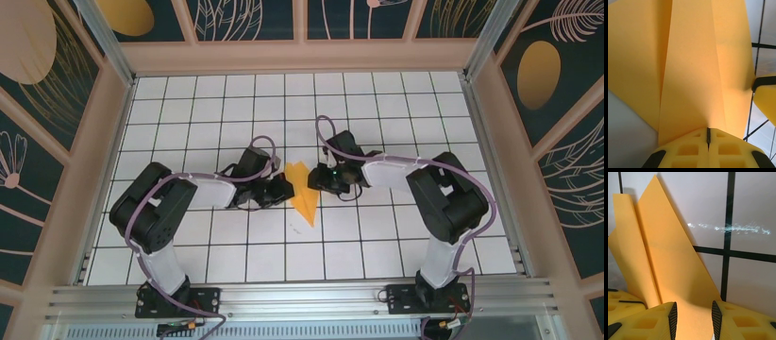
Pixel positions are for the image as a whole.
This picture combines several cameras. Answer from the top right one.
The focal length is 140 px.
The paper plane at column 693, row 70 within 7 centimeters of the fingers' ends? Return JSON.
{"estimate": true}
